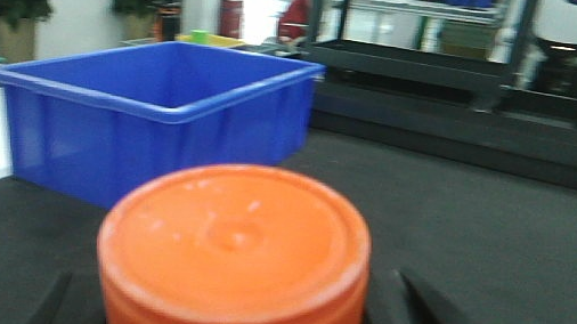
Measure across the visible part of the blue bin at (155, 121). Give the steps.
Physical size ≈ 51.0 cm
Endpoints: (10, 143), (312, 98)
Apparent size = √((312 - 10)² + (143 - 98)²) = 305 px
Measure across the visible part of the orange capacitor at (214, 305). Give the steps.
Physical size ≈ 4.0 cm
Endpoints: (105, 305), (364, 305)
Apparent size = 364 - 105 = 259 px
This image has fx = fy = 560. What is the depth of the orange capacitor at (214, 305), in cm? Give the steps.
Distance = focal length · physical size / apparent size = 560 · 4.0 / 259 = 8.6 cm
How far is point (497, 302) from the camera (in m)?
0.653
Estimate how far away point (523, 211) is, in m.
0.901
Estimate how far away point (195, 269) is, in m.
0.085
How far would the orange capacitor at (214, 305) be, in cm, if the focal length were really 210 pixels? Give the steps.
Distance = focal length · physical size / apparent size = 210 · 4.0 / 259 = 3.2 cm
